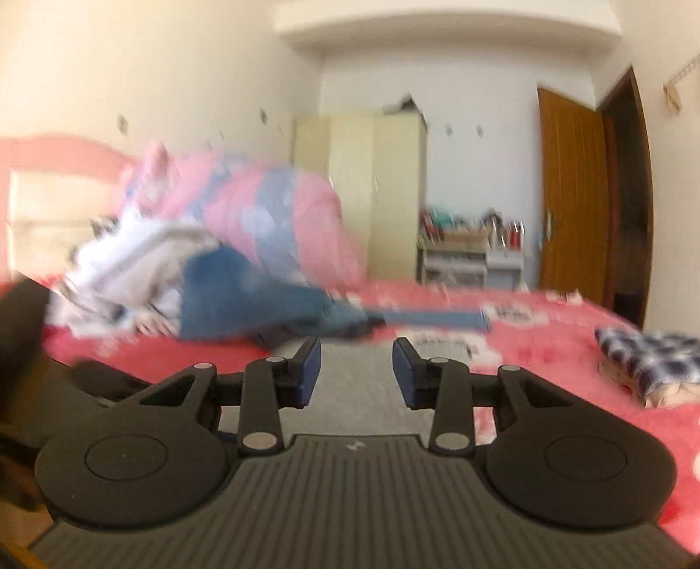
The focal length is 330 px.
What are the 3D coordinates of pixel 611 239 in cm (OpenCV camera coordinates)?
(235.0, -36.1, 236.3)

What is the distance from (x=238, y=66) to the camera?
1.907 m

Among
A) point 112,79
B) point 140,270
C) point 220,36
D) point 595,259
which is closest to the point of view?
point 140,270

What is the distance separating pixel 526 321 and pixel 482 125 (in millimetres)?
2560

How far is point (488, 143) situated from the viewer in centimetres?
264.9

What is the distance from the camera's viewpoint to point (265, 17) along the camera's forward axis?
2045 millimetres

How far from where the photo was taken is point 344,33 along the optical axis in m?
2.481

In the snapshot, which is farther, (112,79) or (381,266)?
(381,266)

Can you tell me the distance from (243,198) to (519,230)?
2113mm

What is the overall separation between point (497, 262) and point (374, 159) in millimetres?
1323

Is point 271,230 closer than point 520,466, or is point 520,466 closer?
point 520,466

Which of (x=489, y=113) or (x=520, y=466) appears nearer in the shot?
(x=520, y=466)

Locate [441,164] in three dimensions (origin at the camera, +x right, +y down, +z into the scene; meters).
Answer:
(0.764, -1.040, 2.822)

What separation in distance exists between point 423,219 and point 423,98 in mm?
1245

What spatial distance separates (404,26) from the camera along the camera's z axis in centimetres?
239.2

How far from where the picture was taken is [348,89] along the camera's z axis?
297.3 centimetres

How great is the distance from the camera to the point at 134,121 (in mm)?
1234

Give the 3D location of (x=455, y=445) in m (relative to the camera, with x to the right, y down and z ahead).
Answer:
(0.019, 0.033, 0.056)

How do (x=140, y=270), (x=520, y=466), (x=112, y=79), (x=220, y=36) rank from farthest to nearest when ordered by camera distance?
(x=220, y=36), (x=112, y=79), (x=140, y=270), (x=520, y=466)

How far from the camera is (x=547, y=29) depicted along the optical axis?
1996 millimetres

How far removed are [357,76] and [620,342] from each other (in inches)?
132.95

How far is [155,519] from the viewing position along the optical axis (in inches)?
1.26

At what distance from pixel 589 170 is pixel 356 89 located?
236.1 centimetres
